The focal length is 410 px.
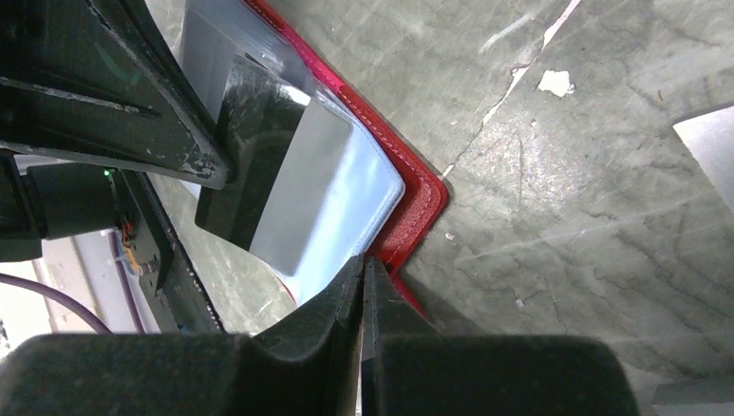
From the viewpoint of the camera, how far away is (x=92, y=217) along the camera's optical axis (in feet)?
1.150

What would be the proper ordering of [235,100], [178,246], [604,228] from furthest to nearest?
[178,246], [235,100], [604,228]

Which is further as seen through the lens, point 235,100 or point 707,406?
point 235,100

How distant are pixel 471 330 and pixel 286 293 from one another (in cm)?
11.2

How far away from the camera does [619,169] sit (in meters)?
0.091

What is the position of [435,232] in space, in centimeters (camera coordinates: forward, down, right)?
(13.4, 0.8, 2.2)

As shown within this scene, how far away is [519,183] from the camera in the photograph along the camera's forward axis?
10.9 centimetres

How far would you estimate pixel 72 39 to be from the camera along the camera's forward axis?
0.470ft

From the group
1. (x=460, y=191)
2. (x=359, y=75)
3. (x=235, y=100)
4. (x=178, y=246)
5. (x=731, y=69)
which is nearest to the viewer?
(x=731, y=69)

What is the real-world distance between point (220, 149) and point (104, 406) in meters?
0.155

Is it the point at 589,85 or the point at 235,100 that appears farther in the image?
the point at 235,100

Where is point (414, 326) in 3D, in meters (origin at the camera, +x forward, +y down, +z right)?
(0.083, 0.024, 0.010)

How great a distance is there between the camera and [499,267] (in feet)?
0.390

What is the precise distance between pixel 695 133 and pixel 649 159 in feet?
0.063

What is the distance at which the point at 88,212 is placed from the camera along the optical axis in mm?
346

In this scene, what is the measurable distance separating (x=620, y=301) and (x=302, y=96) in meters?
0.122

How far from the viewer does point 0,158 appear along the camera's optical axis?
0.312 meters

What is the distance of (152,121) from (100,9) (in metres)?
0.040

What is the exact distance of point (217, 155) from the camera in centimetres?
17.2

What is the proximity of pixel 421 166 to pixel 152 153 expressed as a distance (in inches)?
4.29

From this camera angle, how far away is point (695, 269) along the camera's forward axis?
0.084 metres

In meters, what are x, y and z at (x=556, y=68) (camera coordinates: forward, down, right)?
(0.097, -0.033, 0.045)
